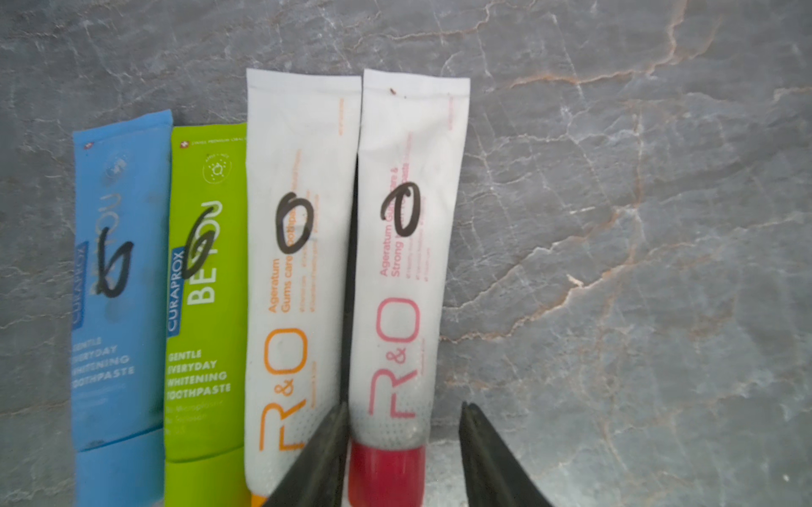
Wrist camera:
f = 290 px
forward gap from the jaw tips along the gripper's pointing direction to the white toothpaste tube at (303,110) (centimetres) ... 7.3
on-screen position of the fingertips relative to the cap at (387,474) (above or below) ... above
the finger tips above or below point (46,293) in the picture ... below
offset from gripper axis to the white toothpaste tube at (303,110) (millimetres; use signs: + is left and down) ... (43, -85)
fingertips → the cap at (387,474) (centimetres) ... 1.6
